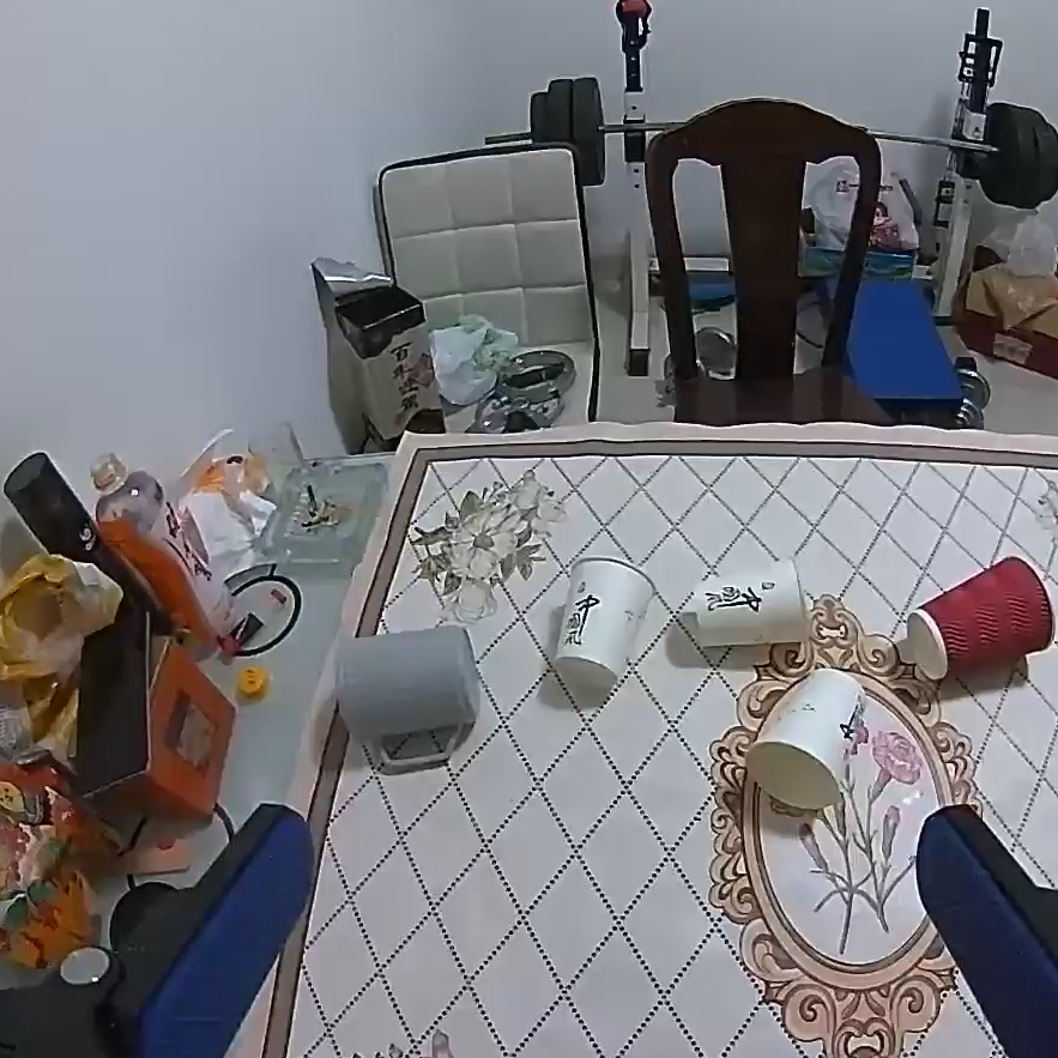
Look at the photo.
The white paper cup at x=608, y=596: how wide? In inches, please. I'd put it at 2.4 in.
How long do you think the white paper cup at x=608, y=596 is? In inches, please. Best guess, 4.1 in.
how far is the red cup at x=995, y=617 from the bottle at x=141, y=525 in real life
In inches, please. 28.3 in
